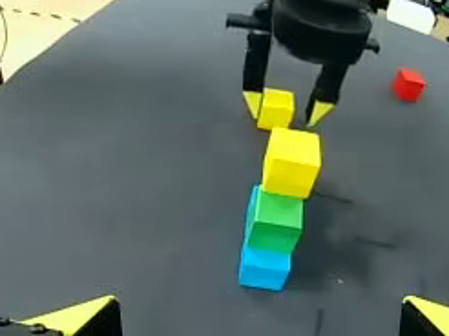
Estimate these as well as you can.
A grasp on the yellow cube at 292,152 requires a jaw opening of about 0.033 m.
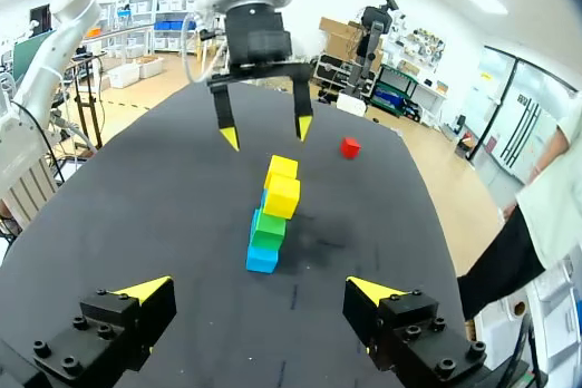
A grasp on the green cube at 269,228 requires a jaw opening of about 0.032 m.
